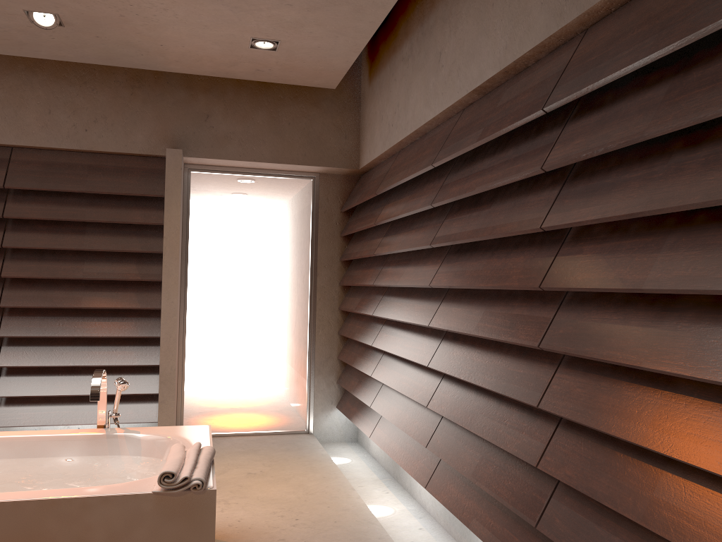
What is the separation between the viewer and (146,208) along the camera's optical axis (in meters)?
4.24

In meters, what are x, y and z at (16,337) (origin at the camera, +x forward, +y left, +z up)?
(4.06, 2.24, -0.43)

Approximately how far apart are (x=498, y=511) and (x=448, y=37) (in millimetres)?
2135

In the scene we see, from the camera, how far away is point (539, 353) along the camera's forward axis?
214 cm

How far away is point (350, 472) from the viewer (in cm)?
405

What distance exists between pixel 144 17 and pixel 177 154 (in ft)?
3.27

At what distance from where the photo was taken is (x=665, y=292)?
1.47 meters

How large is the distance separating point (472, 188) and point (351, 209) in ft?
7.96

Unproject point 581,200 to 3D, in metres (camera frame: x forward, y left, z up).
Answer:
(1.85, -0.65, 0.21)

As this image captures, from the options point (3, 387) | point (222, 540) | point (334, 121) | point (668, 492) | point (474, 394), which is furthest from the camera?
point (334, 121)

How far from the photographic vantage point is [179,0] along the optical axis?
3.03 m

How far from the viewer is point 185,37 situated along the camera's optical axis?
11.4ft

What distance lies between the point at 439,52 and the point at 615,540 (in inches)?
91.8

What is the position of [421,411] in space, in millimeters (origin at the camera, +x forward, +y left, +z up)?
(3188, -307, -714)

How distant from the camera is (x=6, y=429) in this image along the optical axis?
13.5 ft

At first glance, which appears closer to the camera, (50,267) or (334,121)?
(50,267)

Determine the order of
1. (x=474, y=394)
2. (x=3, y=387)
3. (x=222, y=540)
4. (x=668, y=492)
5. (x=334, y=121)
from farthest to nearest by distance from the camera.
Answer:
1. (x=334, y=121)
2. (x=3, y=387)
3. (x=222, y=540)
4. (x=474, y=394)
5. (x=668, y=492)

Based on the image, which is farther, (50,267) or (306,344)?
(306,344)

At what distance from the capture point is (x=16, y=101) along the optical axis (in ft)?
13.3

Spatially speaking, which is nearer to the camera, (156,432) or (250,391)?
(156,432)

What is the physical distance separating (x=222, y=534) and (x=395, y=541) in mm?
810

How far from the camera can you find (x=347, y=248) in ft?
15.8

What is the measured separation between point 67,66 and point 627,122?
148 inches
